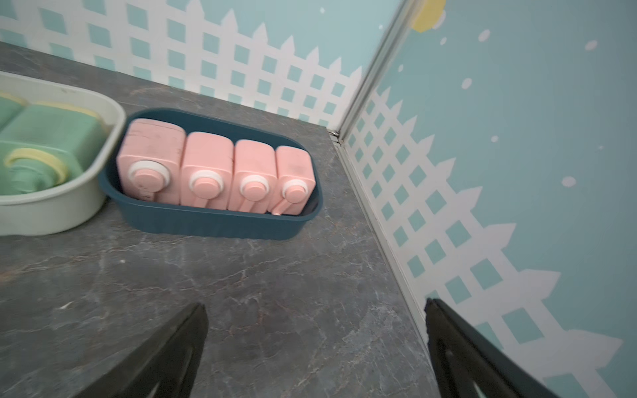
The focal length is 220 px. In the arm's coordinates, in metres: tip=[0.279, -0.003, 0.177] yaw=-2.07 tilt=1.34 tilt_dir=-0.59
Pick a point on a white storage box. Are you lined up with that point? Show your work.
White storage box: at (51, 210)
Spot straight below the gripper: (244, 397)
Gap right in the image ≈ -0.201 m
Gap up in the image ≈ 0.097 m
Image right, in the arm's axes = (cos(yaw), sin(yaw)) = (cos(-2.07), sin(-2.07)) = (-0.479, -0.878)
Image up, in the arm's axes = (-sin(yaw), cos(yaw)) = (0.878, -0.479)
Move = gap right × image right + gap up × image up = -0.201 × (-0.479, -0.878) + 0.097 × (0.878, -0.479) = (0.181, 0.130) m
Goal = tip + move = (0.279, -0.003) + (0.181, 0.130) = (0.460, 0.127) m
Length of the move = √(0.181² + 0.130²) = 0.223 m
Lined up (within 0.02 m)? 0.223 ≥ 0.02, so no
